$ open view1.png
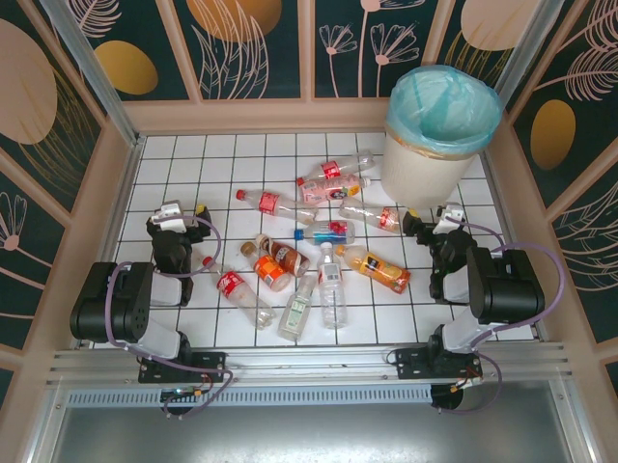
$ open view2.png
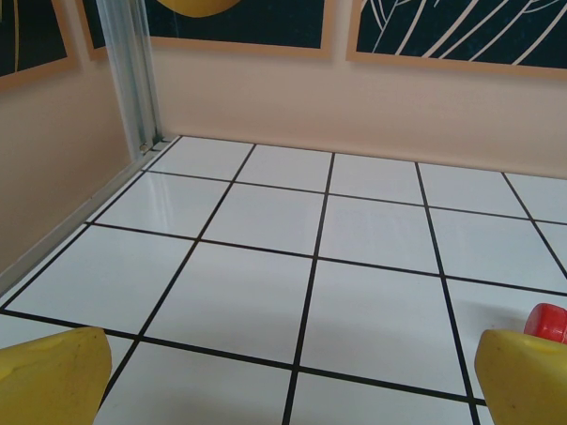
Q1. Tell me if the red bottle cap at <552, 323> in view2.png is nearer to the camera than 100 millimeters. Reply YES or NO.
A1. NO

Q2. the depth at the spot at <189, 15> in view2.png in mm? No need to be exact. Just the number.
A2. 444

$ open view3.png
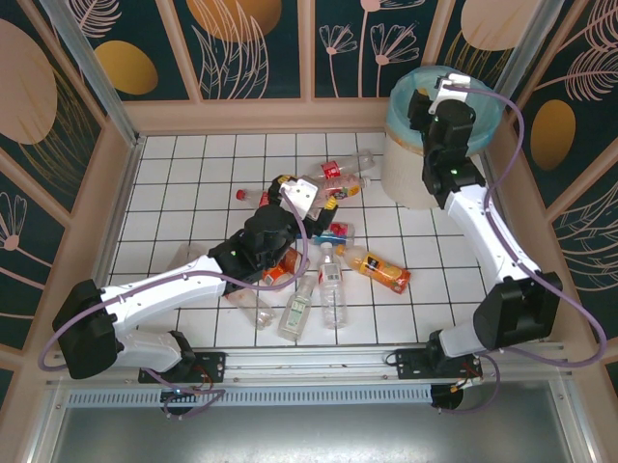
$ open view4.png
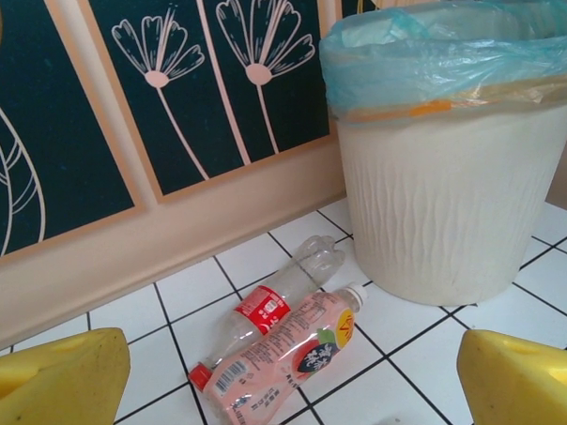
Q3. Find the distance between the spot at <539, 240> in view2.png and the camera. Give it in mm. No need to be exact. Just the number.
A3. 326

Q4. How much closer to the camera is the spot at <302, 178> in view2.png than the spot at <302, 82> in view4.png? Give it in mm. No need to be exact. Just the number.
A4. 194

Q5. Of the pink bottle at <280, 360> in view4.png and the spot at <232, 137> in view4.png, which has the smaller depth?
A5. pink bottle at <280, 360> in view4.png

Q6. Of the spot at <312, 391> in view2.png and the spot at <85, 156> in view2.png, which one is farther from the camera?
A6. spot at <85, 156> in view2.png

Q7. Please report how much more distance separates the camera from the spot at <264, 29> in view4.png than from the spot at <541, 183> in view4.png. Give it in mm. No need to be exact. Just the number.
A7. 173

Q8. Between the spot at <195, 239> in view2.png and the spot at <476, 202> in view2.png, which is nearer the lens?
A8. spot at <195, 239> in view2.png

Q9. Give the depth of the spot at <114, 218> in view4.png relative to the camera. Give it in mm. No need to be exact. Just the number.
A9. 547

